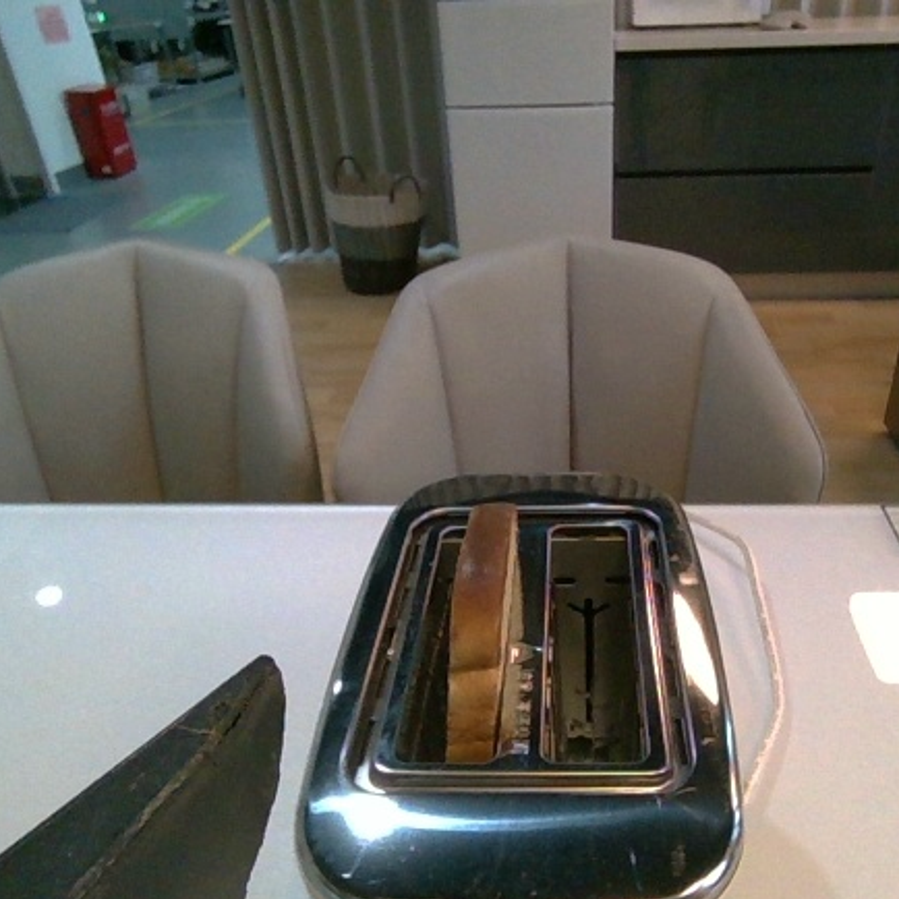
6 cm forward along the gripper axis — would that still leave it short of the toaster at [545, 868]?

Yes

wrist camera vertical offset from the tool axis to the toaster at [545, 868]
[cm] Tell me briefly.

Roughly 15.4 cm down.

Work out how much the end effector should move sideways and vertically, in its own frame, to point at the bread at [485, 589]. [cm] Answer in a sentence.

The gripper should go 3.4 cm left and 11.4 cm down.

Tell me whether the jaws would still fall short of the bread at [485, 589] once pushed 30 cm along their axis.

No

